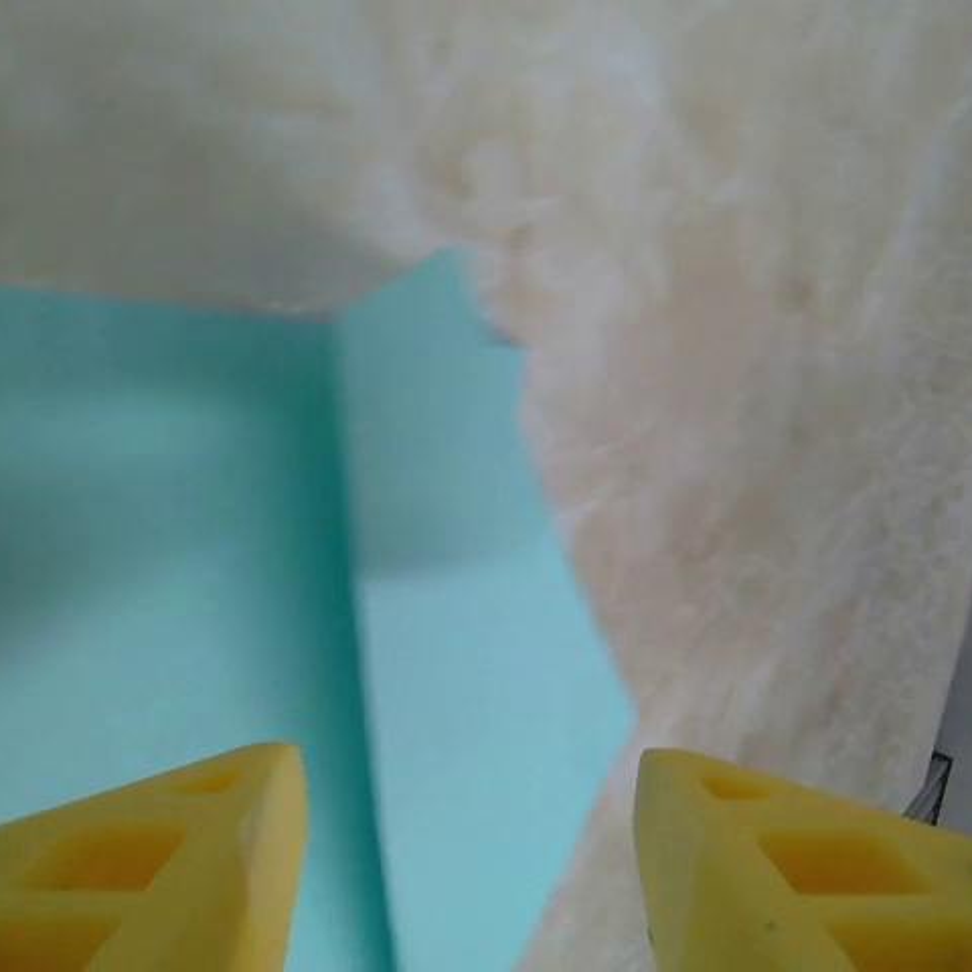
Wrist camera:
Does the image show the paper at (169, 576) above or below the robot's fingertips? above
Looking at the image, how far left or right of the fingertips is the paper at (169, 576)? 0.044 metres to the left
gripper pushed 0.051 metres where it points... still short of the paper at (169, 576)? nope
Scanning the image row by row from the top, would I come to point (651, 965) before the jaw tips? nope
